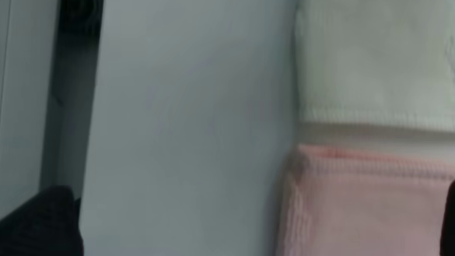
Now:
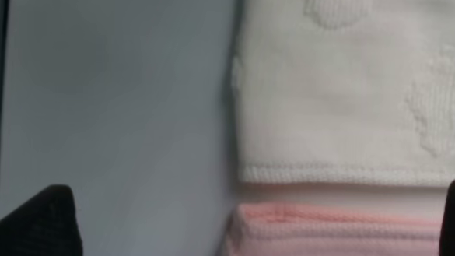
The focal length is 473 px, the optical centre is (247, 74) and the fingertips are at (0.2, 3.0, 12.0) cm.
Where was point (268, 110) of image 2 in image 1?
[326, 58]
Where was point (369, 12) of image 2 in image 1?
out of view
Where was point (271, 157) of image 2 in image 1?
[328, 100]
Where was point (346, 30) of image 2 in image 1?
out of view
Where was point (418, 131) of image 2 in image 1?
out of view
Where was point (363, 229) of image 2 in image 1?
[408, 169]
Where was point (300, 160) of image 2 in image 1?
[353, 104]
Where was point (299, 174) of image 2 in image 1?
[352, 116]
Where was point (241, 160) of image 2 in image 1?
[302, 103]
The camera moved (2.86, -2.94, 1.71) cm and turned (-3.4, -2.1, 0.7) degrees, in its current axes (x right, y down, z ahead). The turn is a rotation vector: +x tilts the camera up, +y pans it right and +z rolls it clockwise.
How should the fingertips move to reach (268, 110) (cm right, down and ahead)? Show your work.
Same point in image 1: (326, 58)
Lens distortion: small
Without the rotation = (326, 58) rotated by (3.4, 2.1, -0.7) degrees = (344, 29)
Parallax in y = 29 - 110 = -81 px
Pixels from centre = 29 - 74 = -45 px
Depth = (focal length * move down - pixels from centre * move ahead) / parallax = (473 * (-2.94) - (-45) * 1.71) / (-81) = (-1390.62 - (-76.95)) / (-81) = -1313.67 / (-81) = 16.2 cm
Right of the camera = (x - centre x) * depth / focal length = (268 - 247) * 16.2 / 473 = 0.7 cm
Down from the camera = (y - centre y) * depth / focal length = (110 - 74) * 16.2 / 473 = 1.2 cm
Offset = (right, down, depth) - fingertips = (0.7, 1.2, 16.2) - (0.2, 3.0, 12.0) = (0.5, -1.8, 4.2) cm
Would closing now pinch that exact spot? no
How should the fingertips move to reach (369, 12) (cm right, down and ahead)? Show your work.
Same point in image 1: out of view, so can't triangulate
Depth ≈ 16.1 cm
Right of the camera = (x - centre x) * depth / focal length = (369 - 247) * 16.1 / 473 = 4.2 cm
Down from the camera = (y - centre y) * depth / focal length = (12 - 74) * 16.1 / 473 = -2.1 cm
Offset = (right, down, depth) - fingertips = (4.2, -2.1, 16.1) - (0.2, 3.0, 12.0) = (4.0, -5.1, 4.1) cm
Would closing now pinch that exact spot? no
